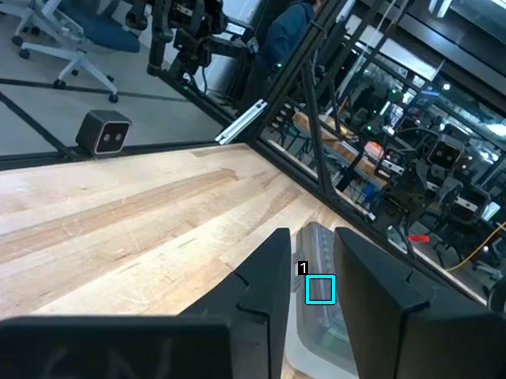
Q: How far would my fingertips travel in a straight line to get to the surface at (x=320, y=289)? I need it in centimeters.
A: roughly 25.6 cm
